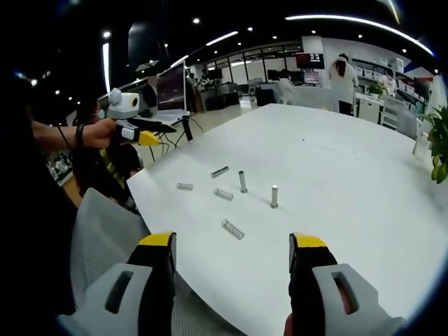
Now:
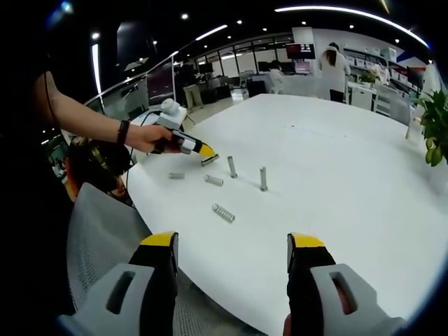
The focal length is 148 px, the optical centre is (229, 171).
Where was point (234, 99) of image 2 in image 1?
[242, 106]
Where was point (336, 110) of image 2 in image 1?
[345, 124]
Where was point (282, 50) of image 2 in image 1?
[291, 59]
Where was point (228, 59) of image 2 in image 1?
[238, 66]
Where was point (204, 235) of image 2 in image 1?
[212, 251]
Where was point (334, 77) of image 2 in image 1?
[342, 88]
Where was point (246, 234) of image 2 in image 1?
[254, 252]
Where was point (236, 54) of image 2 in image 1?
[245, 62]
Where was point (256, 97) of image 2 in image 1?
[266, 107]
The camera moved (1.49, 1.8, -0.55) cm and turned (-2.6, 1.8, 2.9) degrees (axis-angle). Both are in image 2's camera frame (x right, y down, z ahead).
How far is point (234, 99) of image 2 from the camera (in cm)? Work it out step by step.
Match in image 1: (242, 106)
Lens distortion: too large to triangulate
Estimated depth ~ 450.6 cm
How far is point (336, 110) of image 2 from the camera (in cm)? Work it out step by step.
Match in image 1: (345, 124)
Lens distortion: too large to triangulate
Estimated depth ~ 61.8 cm
